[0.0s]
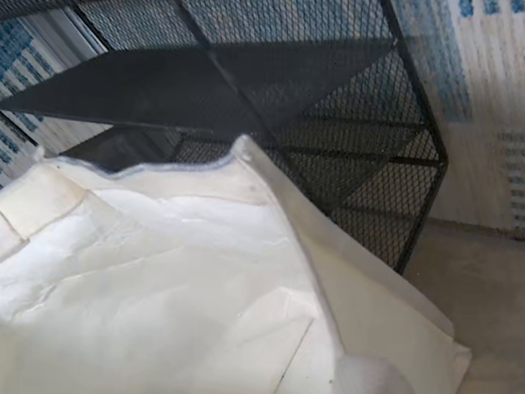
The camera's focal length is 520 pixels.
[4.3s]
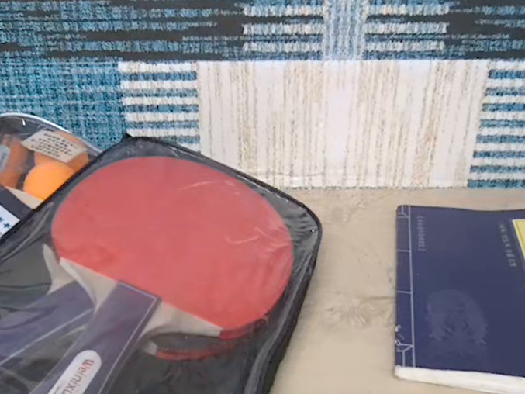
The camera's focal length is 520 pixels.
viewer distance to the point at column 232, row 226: 36cm.
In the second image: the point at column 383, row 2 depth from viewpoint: 45cm.
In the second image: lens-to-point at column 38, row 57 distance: 47cm.
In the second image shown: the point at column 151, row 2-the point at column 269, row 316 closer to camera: The point at column 269, row 316.
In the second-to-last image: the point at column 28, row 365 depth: 34cm.
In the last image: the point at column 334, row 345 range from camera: 31cm.
